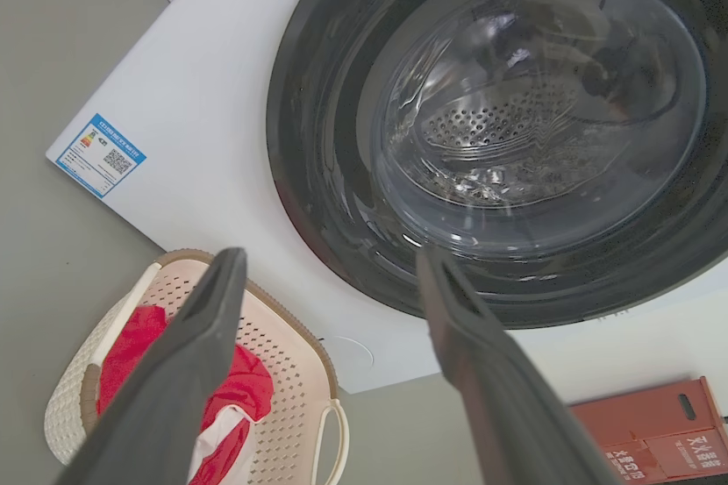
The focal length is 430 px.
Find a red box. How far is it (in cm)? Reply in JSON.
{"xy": [656, 432], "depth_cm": 122.6}
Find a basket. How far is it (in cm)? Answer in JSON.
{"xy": [295, 384], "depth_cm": 58.1}
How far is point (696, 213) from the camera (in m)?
0.413
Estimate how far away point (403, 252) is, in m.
0.518
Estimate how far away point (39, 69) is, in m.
0.596
